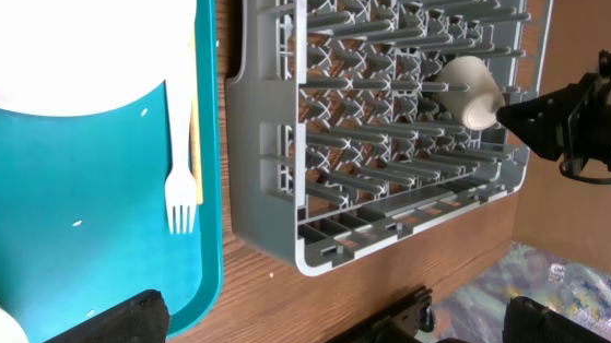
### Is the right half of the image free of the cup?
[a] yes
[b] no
[b] no

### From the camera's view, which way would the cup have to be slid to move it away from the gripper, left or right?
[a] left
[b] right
[b] right

